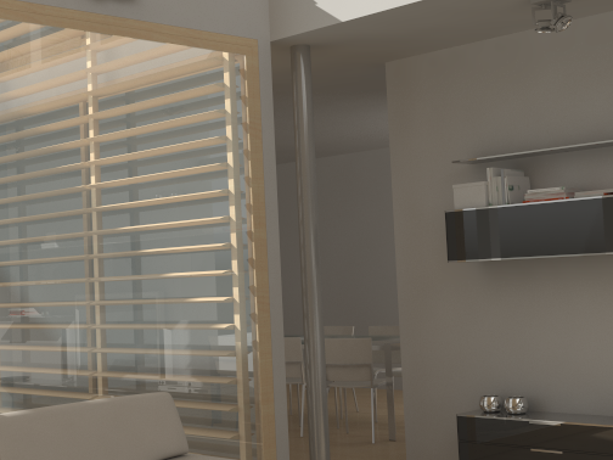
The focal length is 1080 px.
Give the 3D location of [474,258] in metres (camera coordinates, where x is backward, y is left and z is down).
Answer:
(-6.29, -0.98, 0.17)

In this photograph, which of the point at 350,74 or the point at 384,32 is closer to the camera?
the point at 384,32

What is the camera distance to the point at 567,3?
5.76 metres

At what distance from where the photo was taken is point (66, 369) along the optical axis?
206 inches

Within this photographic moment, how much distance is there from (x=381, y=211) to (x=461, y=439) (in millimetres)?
5997

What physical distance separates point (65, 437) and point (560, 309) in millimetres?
3161

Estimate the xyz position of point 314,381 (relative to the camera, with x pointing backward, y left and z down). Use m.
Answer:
(-6.37, -0.05, 0.89)

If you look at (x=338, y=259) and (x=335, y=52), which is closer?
(x=335, y=52)

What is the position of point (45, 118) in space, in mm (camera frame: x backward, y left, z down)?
(-5222, 1271, -542)

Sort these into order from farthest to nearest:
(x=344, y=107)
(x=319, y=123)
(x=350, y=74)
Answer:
(x=319, y=123)
(x=344, y=107)
(x=350, y=74)

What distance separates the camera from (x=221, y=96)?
19.8ft

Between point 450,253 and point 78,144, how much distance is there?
233cm

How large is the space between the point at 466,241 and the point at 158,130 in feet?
6.31

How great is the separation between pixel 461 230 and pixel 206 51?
182 cm

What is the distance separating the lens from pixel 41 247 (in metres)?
5.17

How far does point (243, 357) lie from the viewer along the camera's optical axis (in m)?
6.04

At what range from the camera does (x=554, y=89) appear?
626 centimetres

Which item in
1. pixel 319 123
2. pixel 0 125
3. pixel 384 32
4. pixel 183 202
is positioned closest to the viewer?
pixel 0 125

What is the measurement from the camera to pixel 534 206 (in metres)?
6.01

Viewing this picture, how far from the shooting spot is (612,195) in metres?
5.67

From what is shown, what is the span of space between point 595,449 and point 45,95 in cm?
338

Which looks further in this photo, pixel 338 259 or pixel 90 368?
pixel 338 259

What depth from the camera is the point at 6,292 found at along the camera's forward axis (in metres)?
5.02
